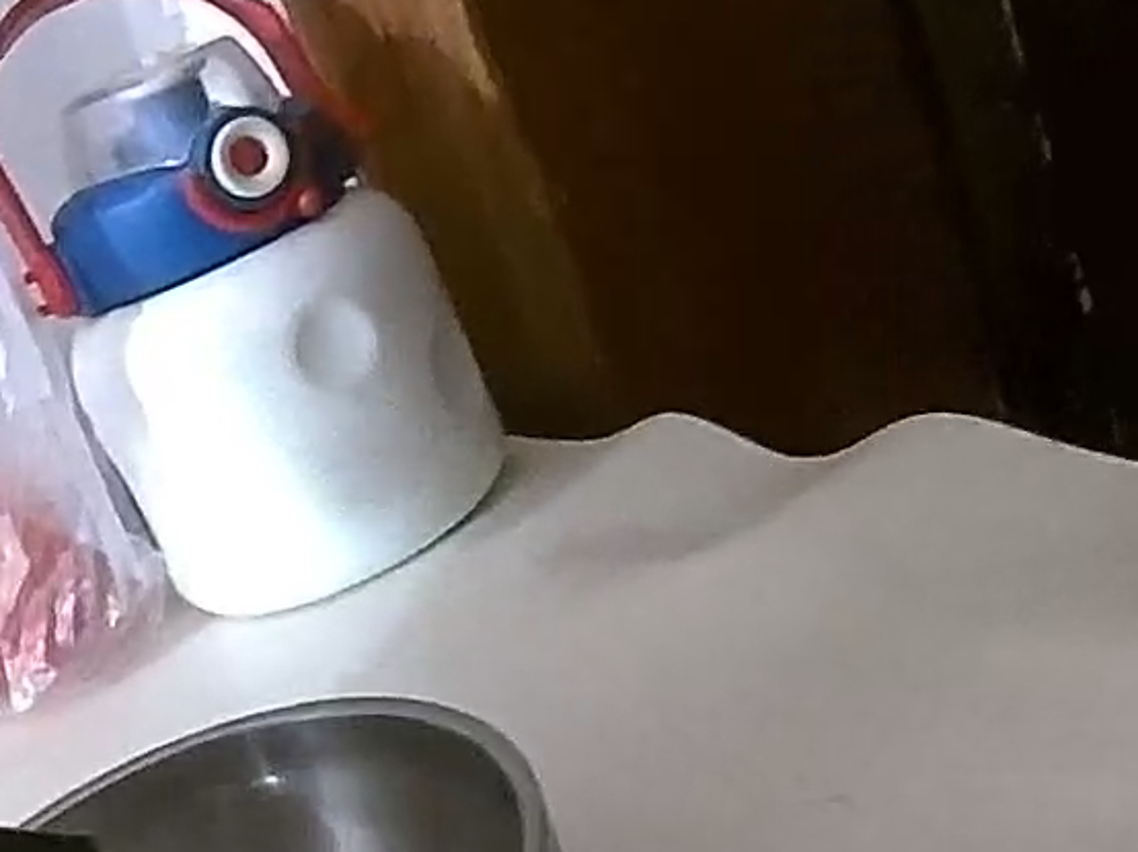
Input: The white bottle seen at (300, 419) is how far from the plastic bag seen at (15, 559)?
A) 15.4 centimeters B) 24.9 centimeters C) 9.5 centimeters
Output: C)
Input: Before I do anything, I need to know how wide the white bottle seen at (300, 419) is.
A) 40.8 centimeters B) 79.6 centimeters C) 10.7 centimeters D) 20.9 centimeters
Output: C)
Input: Say the depth of the plastic bag seen at (15, 559).
A) 25.4 centimeters B) 41.8 centimeters C) 15.4 centimeters
Output: B)
Input: From this vantage point, how far off is the white bottle seen at (300, 419)?
A) 22.1 centimeters B) 145.1 centimeters C) 41.3 centimeters D) 77.5 centimeters
Output: C)
